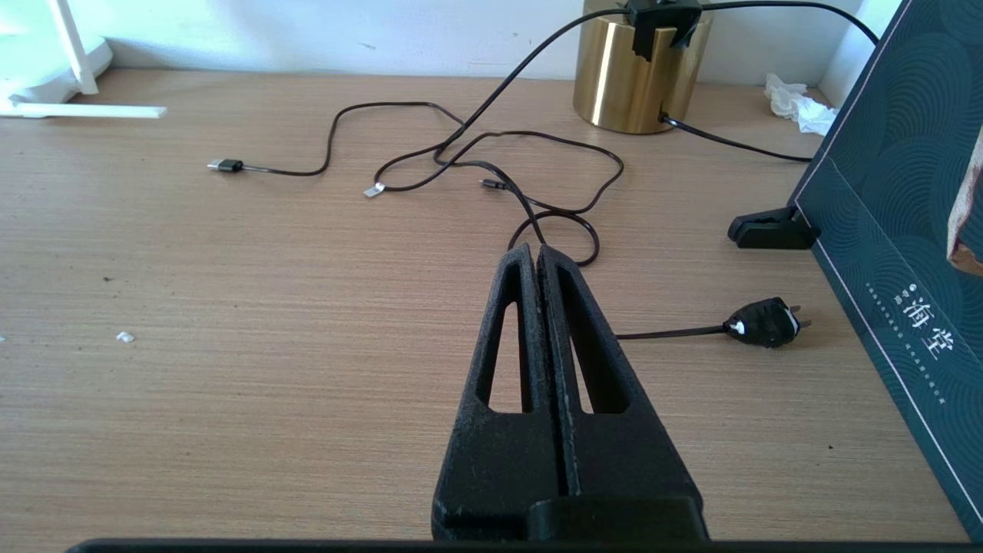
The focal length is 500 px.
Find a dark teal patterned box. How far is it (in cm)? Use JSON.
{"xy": [875, 194], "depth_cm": 34.4}
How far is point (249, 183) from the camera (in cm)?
44.9
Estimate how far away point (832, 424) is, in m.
0.305
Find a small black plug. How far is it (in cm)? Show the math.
Position in the image: (762, 323)
Edges: (731, 336), (794, 315)
Size in pixels = √((794 − 731)² + (336 − 315)²) = 66 px
Real size ≈ 4.8 cm
Depth = focal length × real size / size in pixels = 500 × 4.8 / 66 = 36.4 cm
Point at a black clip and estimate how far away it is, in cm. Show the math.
Position in the image: (776, 229)
Edges: (729, 227), (812, 227)
Size in pixels = 812 − 729 = 83 px
Real size ≈ 7.2 cm
Depth = focal length × real size / size in pixels = 500 × 7.2 / 83 = 43.4 cm
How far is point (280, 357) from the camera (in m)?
0.322
